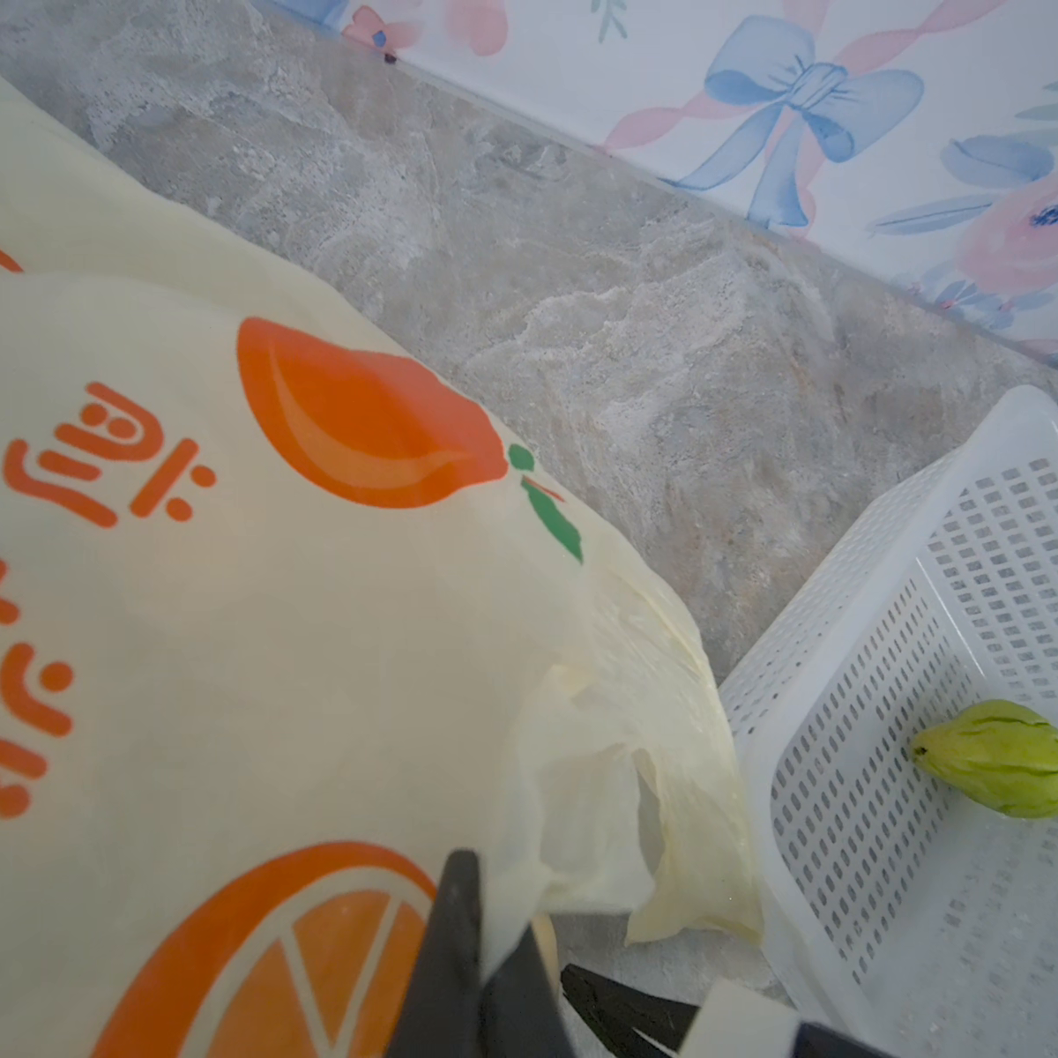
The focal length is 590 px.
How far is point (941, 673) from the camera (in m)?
0.434
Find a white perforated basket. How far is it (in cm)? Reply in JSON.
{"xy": [964, 931], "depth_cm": 35.3}
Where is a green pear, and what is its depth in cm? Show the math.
Location: (994, 751)
Edges: (976, 801), (1031, 710)
Apparent span = sqrt((1031 - 976)^2 + (801 - 710)^2) = 106 px
True span ≈ 6.5 cm
Depth = focal length * true span / apparent span = 590 * 6.5 / 106 = 36.2 cm
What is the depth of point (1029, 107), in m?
0.371
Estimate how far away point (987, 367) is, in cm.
52.9
